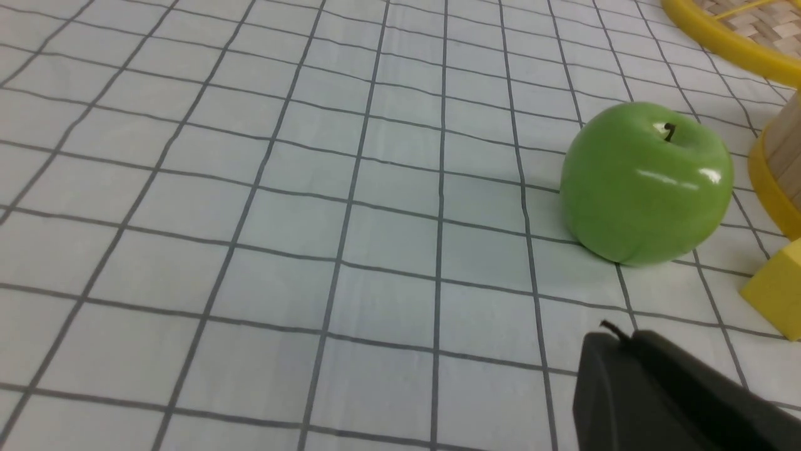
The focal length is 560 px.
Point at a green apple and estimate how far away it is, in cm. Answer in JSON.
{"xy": [646, 171], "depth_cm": 25.9}
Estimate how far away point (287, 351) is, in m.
0.229
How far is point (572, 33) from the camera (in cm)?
48.7
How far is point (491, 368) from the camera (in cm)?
24.2
